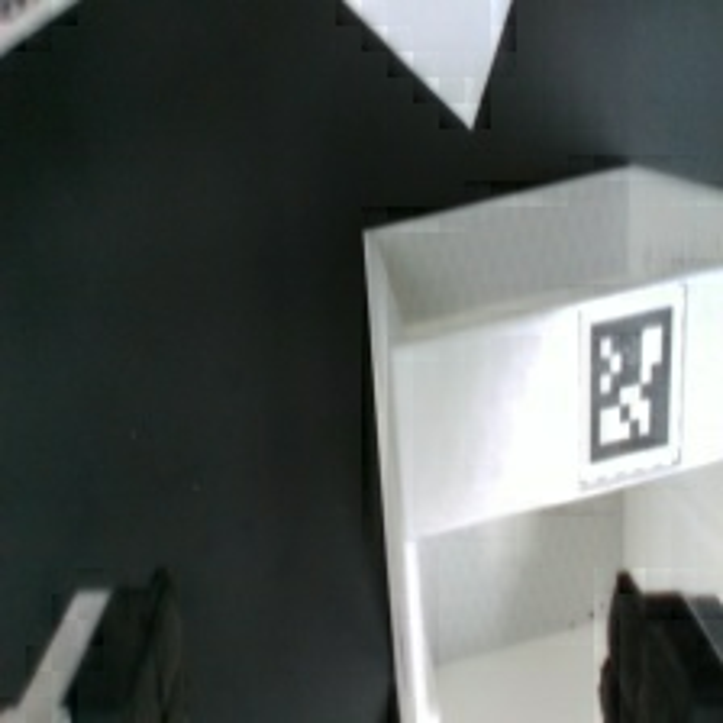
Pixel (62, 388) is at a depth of 21.3 cm.
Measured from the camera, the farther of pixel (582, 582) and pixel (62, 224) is pixel (582, 582).
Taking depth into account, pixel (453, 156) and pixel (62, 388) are 17.1 cm apart.
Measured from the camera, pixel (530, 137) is 21.1 cm away.
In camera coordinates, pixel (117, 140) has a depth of 19.9 cm.
